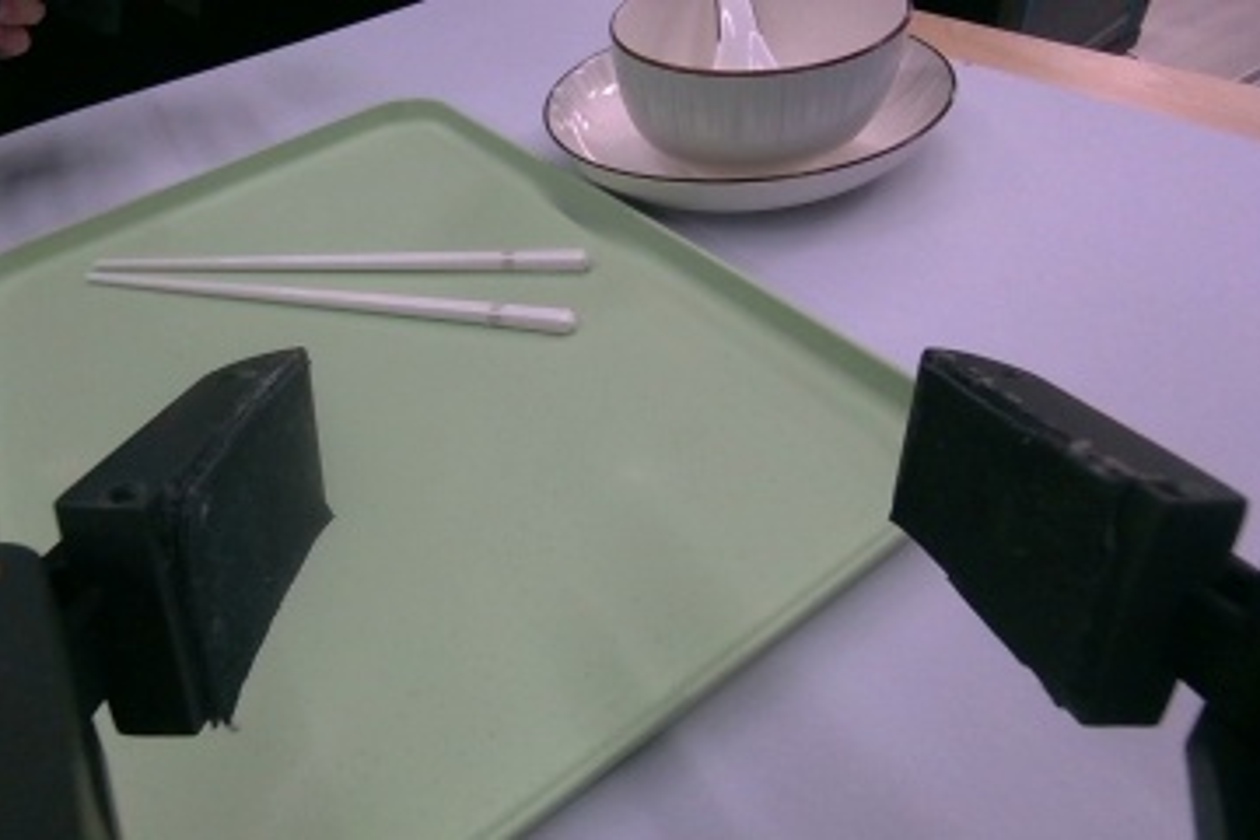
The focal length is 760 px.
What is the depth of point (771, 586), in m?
0.20
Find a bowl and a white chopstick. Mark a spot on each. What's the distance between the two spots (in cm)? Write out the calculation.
Bowl: pixel (775, 113), depth ~ 27.4 cm
White chopstick: pixel (540, 320), depth ~ 28.2 cm
Gap in the image plane ~ 11.3 cm
Depth gap = 28.2 - 27.4 = 0.8 cm
Total distance = sqrt(gap in the image plane**2 + depth gap**2) = sqrt(11.3**2 + 0.8**2) = 11.3 cm
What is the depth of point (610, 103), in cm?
38.5
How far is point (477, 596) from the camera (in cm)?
20.7
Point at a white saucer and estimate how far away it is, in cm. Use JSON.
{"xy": [589, 124], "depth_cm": 37.0}
